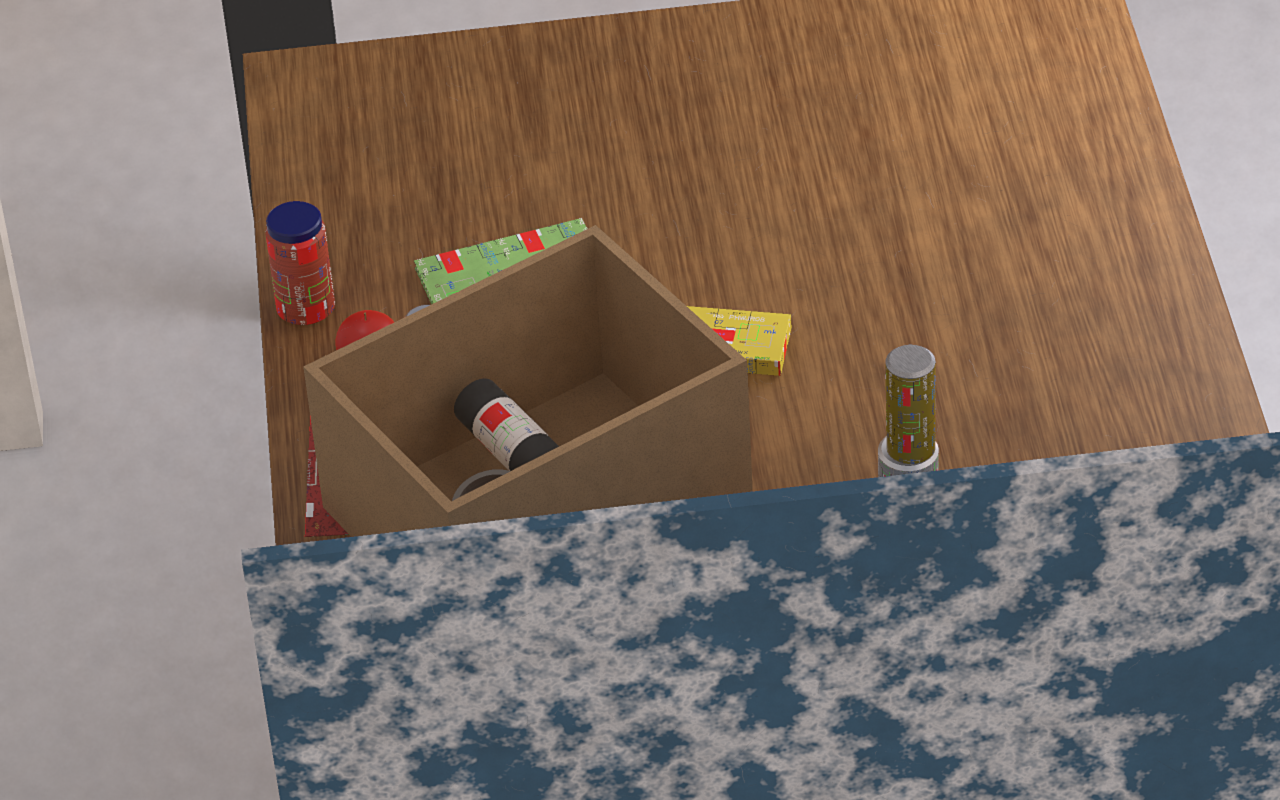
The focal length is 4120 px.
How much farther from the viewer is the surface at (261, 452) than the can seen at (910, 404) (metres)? About 1.82m.
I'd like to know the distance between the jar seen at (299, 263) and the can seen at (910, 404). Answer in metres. About 0.91m.
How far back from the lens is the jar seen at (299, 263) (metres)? About 4.95m.
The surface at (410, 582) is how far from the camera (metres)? About 4.19m.
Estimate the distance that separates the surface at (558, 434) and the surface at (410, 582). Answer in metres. About 0.69m.
